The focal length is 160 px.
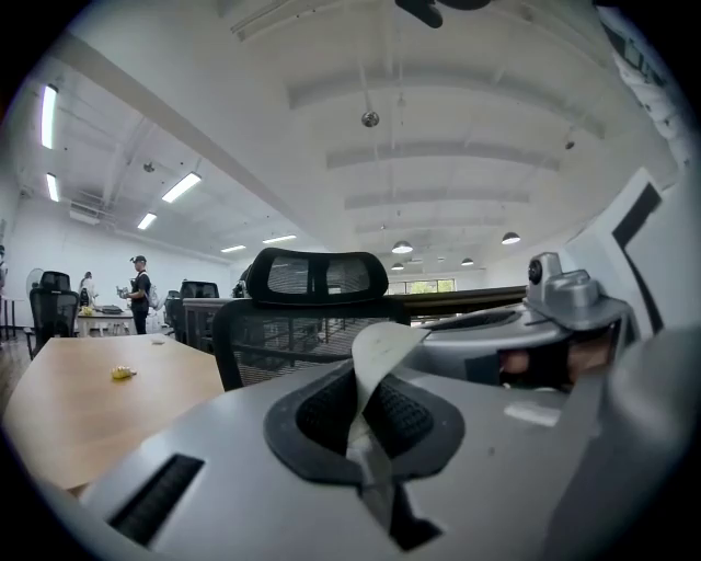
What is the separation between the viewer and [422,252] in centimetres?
603.8

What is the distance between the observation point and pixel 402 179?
11.144 ft

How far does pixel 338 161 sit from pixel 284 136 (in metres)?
1.486

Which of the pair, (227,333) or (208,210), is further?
(208,210)

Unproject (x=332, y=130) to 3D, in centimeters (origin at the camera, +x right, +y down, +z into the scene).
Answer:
(-34.3, -249.6, 222.1)

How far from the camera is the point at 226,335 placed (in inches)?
12.27

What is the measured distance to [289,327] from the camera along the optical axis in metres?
0.385

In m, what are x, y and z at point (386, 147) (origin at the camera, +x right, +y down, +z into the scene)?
(0.626, -2.493, 2.609)

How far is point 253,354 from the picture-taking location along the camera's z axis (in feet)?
1.107

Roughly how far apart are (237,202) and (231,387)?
481.7cm

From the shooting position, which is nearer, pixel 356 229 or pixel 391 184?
pixel 391 184

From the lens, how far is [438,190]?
368.4 cm

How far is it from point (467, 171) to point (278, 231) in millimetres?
5459

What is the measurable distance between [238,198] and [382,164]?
3.553 meters

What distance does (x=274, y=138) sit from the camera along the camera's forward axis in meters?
1.474

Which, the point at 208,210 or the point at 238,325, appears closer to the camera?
the point at 238,325

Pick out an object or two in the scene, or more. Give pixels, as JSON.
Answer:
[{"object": "strap", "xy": [378, 361]}]

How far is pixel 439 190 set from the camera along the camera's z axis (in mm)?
3686
